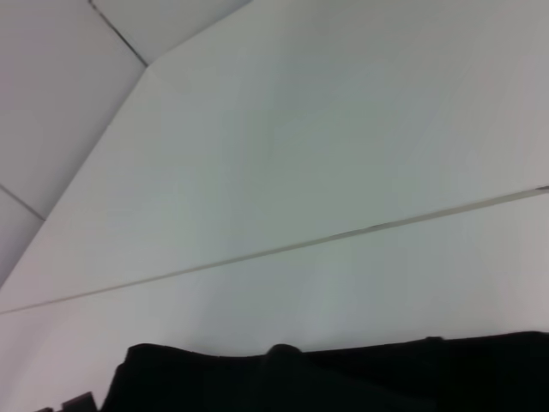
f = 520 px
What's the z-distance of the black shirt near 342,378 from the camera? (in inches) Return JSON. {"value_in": 11.2}
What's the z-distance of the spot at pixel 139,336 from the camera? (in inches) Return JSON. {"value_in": 17.9}
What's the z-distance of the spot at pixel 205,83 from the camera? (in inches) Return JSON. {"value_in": 30.9}
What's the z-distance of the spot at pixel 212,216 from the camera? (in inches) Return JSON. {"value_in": 20.4}
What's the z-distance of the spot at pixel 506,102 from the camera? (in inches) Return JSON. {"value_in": 14.7}
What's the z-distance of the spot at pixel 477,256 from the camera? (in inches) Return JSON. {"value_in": 11.9}
